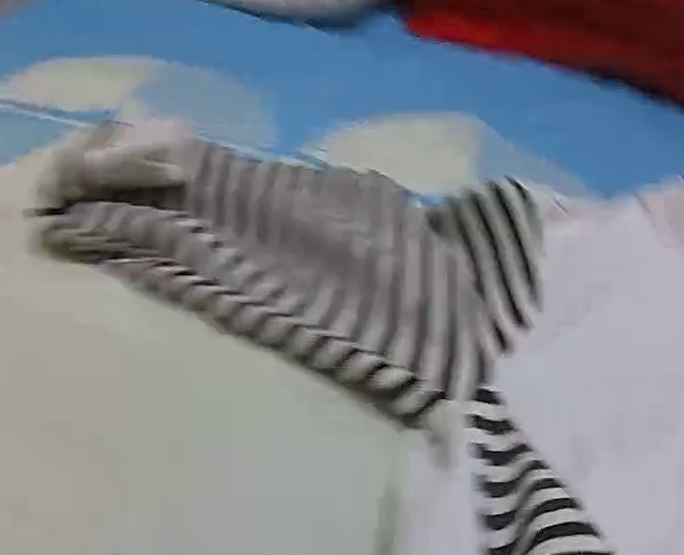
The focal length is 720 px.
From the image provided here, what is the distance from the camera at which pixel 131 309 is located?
0.375 metres

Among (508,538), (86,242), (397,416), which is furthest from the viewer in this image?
(86,242)

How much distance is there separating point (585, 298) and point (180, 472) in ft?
0.806

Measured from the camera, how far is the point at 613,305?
402 mm

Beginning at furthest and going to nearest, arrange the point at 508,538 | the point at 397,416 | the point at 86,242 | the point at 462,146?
the point at 462,146, the point at 86,242, the point at 397,416, the point at 508,538

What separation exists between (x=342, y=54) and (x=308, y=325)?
1.468 feet

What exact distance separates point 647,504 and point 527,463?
0.061m

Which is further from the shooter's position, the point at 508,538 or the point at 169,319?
the point at 169,319

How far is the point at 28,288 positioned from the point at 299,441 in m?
0.181

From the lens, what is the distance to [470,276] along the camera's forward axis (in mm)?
407

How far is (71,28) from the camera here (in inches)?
27.89

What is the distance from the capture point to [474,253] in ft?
1.391

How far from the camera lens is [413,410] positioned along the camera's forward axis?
1.086ft

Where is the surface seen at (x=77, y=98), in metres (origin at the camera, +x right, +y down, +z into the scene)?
(-0.222, -0.157, 0.575)

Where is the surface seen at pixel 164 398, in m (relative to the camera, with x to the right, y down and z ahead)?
(-0.083, 0.054, 0.329)

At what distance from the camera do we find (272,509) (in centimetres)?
28.9

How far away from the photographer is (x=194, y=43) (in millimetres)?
703

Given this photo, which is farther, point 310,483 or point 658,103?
point 658,103

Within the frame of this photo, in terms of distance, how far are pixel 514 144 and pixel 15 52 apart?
485mm

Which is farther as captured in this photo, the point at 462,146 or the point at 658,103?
the point at 658,103

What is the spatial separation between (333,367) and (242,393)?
1.85 inches

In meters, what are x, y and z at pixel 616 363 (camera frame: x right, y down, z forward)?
(0.145, 0.042, 0.362)

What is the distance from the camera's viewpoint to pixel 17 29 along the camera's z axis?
69.9 cm
